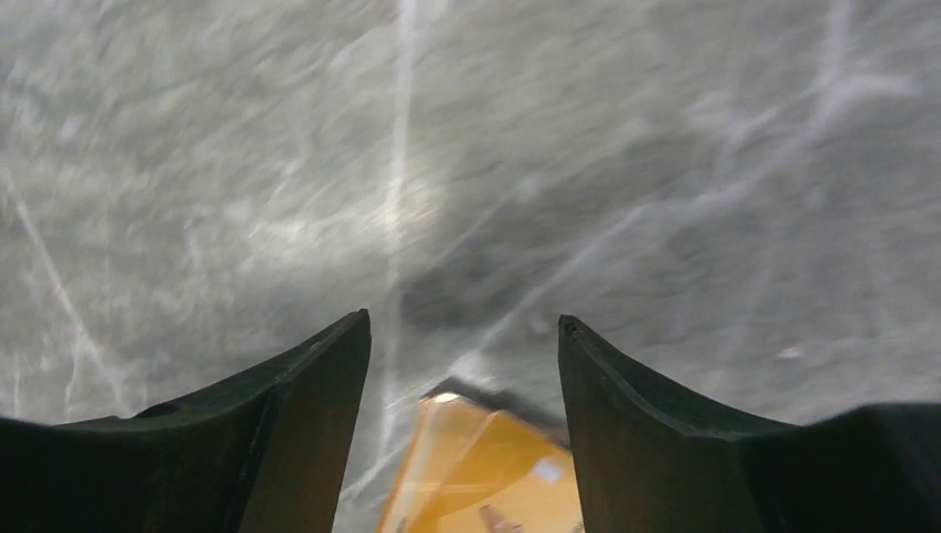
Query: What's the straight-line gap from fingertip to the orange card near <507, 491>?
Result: Approximately 6.4 cm.
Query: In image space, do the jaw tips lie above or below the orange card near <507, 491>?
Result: Above.
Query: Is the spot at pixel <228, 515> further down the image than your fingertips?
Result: Yes.
